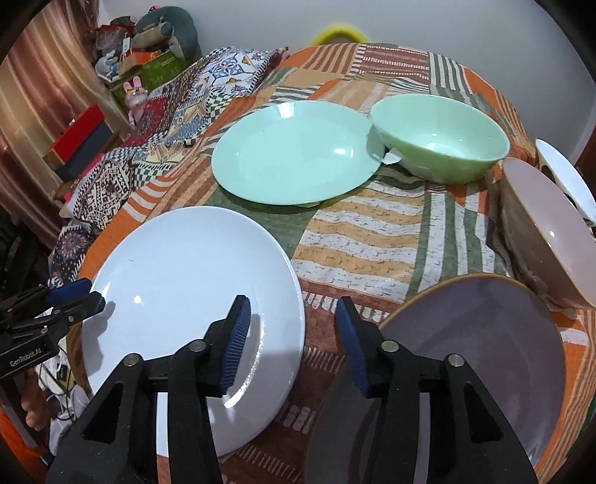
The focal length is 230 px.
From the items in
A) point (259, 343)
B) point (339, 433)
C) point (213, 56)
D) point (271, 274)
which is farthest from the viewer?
point (213, 56)

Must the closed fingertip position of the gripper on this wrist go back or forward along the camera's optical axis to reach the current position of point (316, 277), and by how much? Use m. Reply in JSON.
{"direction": "forward", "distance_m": 0.021}

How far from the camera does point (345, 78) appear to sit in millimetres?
365

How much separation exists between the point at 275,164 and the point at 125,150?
0.62 metres

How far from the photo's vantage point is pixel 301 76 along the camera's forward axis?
42.3cm

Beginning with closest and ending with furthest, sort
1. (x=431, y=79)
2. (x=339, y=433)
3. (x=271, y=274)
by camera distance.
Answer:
(x=339, y=433), (x=271, y=274), (x=431, y=79)

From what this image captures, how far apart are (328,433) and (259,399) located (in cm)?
4.1

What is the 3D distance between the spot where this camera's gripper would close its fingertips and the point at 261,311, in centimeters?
2.1

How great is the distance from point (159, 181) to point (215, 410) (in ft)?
1.22

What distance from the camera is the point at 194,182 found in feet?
0.76

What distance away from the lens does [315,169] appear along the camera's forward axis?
0.21m

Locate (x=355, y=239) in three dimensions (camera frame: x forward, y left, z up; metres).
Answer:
(0.158, -0.045, 0.006)

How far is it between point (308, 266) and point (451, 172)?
137mm

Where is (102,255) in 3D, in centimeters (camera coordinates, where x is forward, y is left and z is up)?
(23.1, 25.0, -1.1)

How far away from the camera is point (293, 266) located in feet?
0.52

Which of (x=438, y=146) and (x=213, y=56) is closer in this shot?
(x=438, y=146)

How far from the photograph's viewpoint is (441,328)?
0.10 meters

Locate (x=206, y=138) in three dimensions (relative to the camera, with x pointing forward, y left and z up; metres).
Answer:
(0.381, 0.161, 0.207)

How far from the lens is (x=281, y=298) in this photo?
0.14 m

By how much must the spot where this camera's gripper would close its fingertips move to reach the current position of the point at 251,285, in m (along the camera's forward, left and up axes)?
(0.017, 0.027, 0.013)

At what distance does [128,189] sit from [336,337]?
23.65 inches

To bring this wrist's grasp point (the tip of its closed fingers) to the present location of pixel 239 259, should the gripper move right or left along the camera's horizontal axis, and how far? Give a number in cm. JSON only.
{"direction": "left", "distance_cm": 3.7}

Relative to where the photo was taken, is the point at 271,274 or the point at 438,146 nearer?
the point at 271,274

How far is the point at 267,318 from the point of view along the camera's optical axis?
132mm

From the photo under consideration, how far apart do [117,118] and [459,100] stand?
1.73m

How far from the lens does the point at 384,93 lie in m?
0.30

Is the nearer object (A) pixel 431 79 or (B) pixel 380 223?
(B) pixel 380 223
